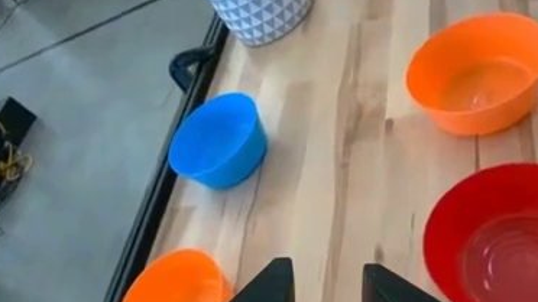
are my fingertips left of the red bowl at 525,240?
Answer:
yes
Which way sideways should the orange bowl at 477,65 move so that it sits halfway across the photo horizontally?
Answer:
left
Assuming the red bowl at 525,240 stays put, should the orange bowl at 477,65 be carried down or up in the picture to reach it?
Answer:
down
